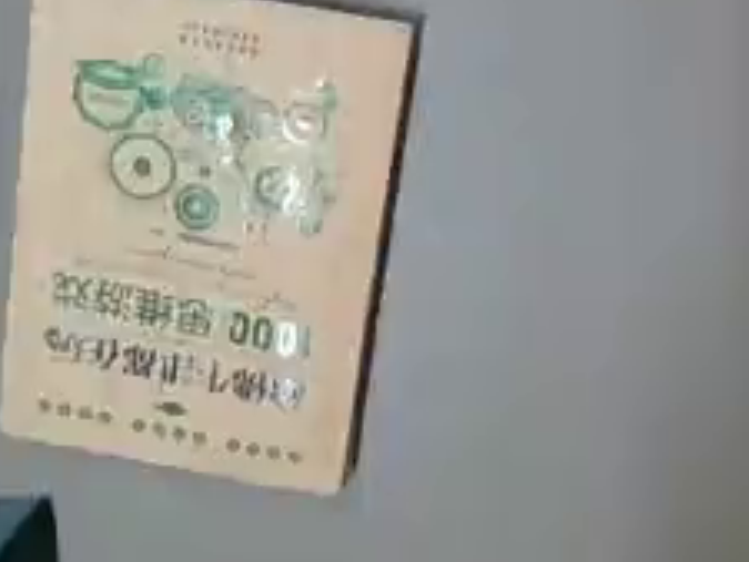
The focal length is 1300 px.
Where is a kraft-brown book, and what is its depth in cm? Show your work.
Location: (214, 231)
Edge pixels: (18, 202), (383, 257)
Size in the image = sqrt((383 - 18)^2 + (257 - 202)^2) = 369 px
True size ≈ 17.3 cm
Distance from the camera = focal length * true size / size in the image = 1300 * 17.3 / 369 = 60.9 cm
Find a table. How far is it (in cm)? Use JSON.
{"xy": [610, 284], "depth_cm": 60.3}
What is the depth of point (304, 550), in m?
0.64
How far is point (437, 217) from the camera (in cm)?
60.1
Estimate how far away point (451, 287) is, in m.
0.61
